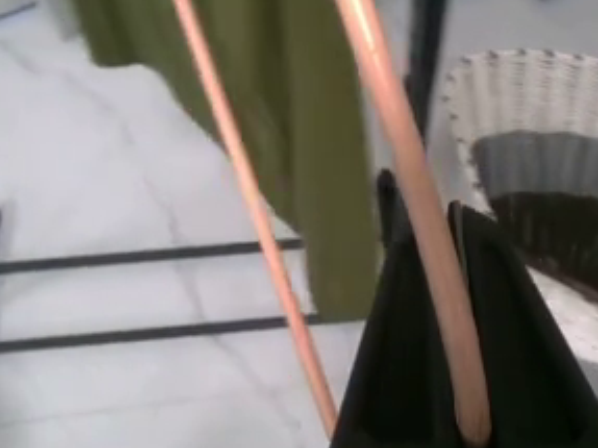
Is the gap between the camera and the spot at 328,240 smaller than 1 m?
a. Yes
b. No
a

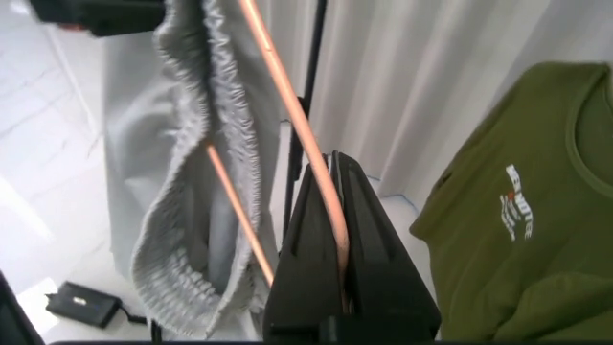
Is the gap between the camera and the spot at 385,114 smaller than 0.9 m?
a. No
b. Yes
a

